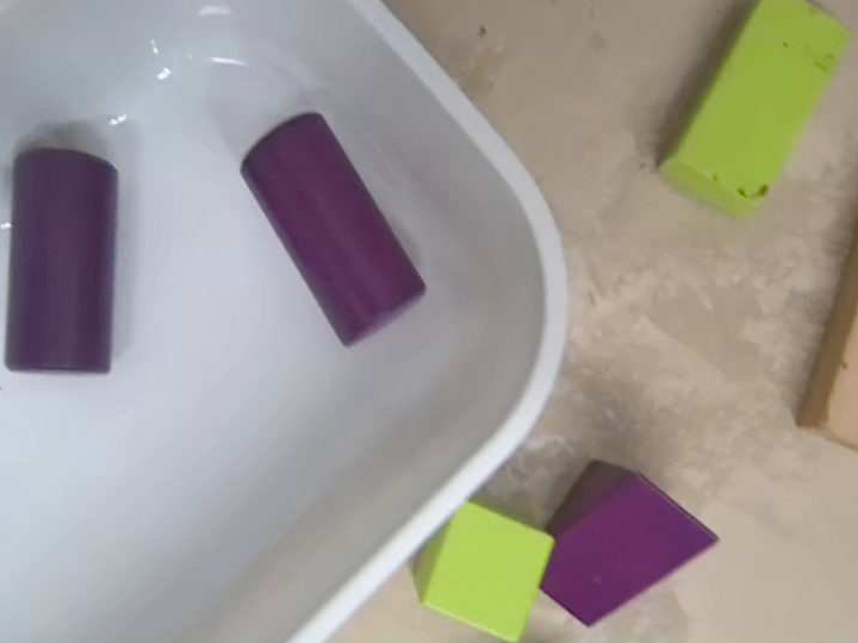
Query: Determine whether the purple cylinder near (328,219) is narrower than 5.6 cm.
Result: yes
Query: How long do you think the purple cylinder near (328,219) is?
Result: 6.0 cm
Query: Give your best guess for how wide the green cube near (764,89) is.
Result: 3.1 cm
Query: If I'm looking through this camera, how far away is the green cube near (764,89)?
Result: 24.2 cm
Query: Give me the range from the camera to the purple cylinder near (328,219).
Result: 22.4 cm
